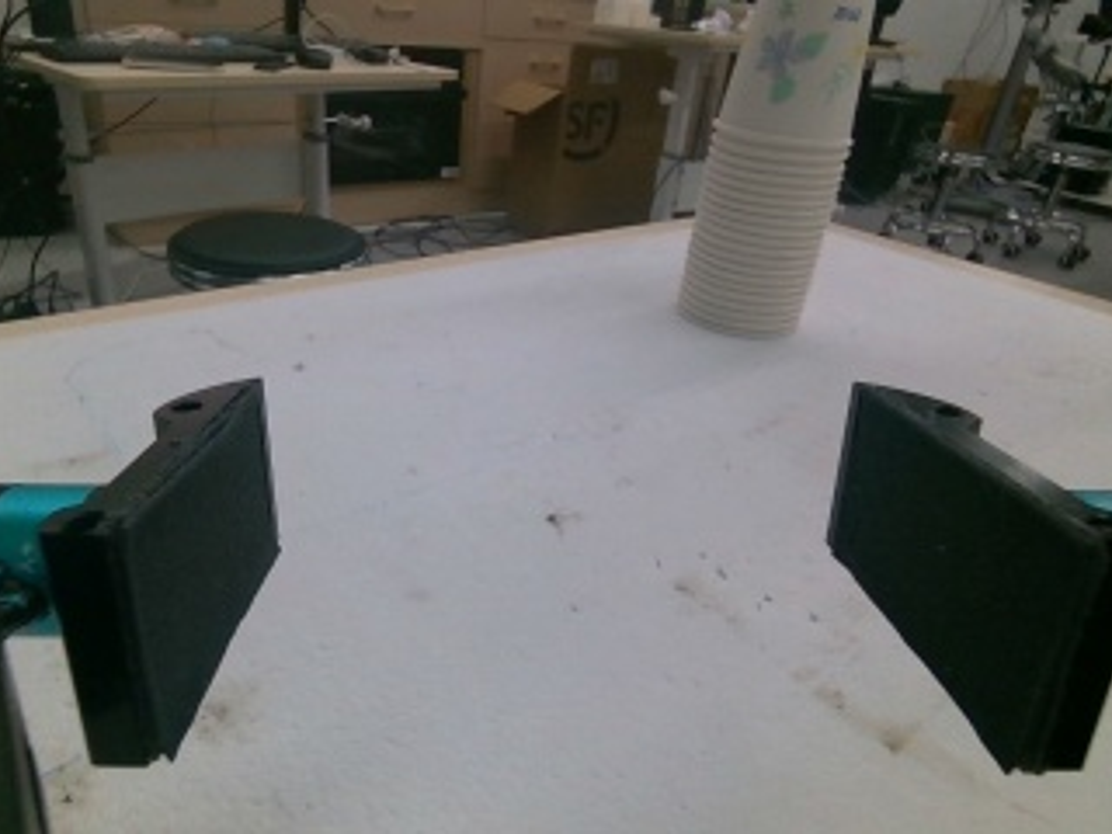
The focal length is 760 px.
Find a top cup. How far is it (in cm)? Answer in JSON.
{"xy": [790, 95], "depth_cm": 37.5}
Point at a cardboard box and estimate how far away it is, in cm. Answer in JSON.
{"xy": [585, 126], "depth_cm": 260.8}
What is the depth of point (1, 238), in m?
2.411
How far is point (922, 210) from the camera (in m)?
3.322
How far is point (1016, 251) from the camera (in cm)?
312.1
